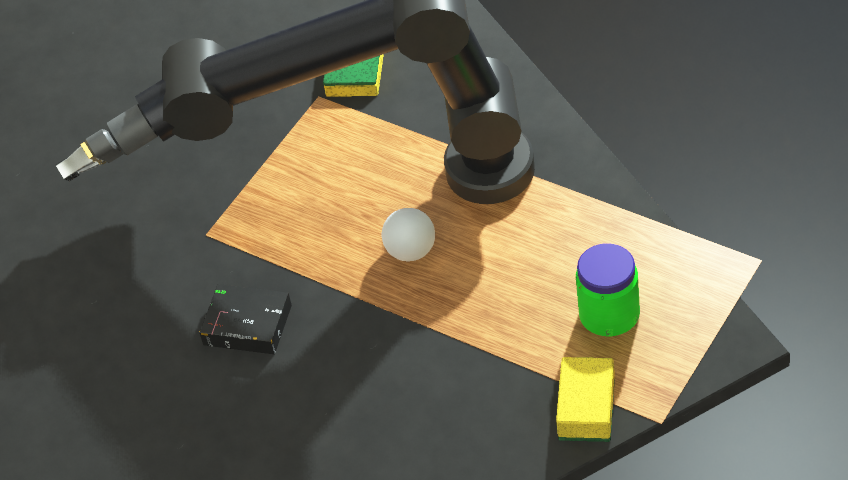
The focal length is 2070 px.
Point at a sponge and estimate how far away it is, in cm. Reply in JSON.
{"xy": [585, 399], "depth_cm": 237.3}
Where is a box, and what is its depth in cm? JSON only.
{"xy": [245, 319], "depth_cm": 252.0}
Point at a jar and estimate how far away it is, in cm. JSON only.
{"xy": [607, 290], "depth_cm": 240.3}
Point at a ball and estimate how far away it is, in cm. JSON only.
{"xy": [408, 234], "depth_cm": 253.4}
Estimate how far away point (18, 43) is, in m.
2.920
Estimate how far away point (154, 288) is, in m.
2.604
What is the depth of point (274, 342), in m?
2.508
